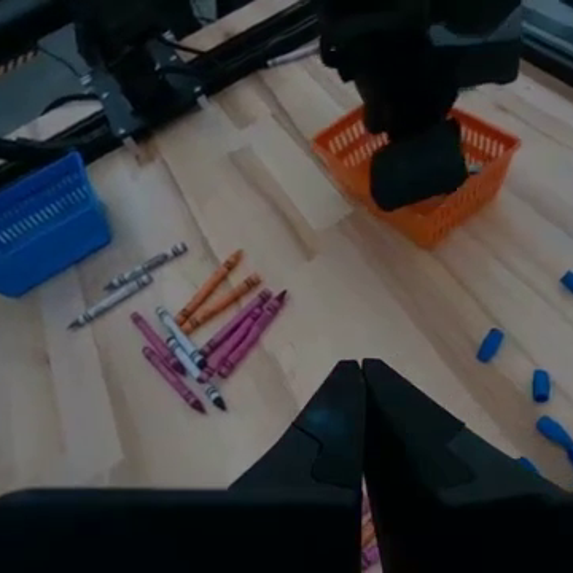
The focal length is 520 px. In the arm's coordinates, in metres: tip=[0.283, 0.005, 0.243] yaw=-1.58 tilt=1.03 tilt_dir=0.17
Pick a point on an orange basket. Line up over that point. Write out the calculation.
Orange basket: at (347, 145)
Where the gripper would land: (446, 572)
Gap right in the picture ≈ -0.034 m
Gap up in the picture ≈ 0.352 m
Picture right, in the arm's axes = (cos(yaw), sin(yaw)) = (cos(-1.58), sin(-1.58)) = (-0.009, -1.000)
Picture up, in the arm's axes = (-sin(yaw), cos(yaw)) = (1.000, -0.009)
Move = gap right * picture right + gap up * picture up = -0.034 * (-0.009, -1.000) + 0.352 * (1.000, -0.009) = (0.352, 0.031) m
Target = tip + move = (0.283, 0.005) + (0.352, 0.031) = (0.635, 0.036) m
Distance to move = sqrt(0.352^2 + 0.031^2) = 0.353 m
Lined up before moving (within 0.02 m)? 0.353 >= 0.02, so no
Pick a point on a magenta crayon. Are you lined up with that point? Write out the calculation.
Magenta crayon: at (263, 296)
Where the gripper would land: (446, 572)
Gap right in the picture ≈ -0.123 m
Gap up in the picture ≈ 0.217 m
Picture right, in the arm's axes = (cos(yaw), sin(yaw)) = (cos(-1.58), sin(-1.58)) = (-0.009, -1.000)
Picture up, in the arm's axes = (-sin(yaw), cos(yaw)) = (1.000, -0.009)
Move = gap right * picture right + gap up * picture up = -0.123 * (-0.009, -1.000) + 0.217 * (1.000, -0.009) = (0.218, 0.121) m
Target = tip + move = (0.283, 0.005) + (0.218, 0.121) = (0.501, 0.126) m
Distance to move = sqrt(0.218^2 + 0.121^2) = 0.249 m
Lined up (within 0.02 m)? 0.249 >= 0.02, so no
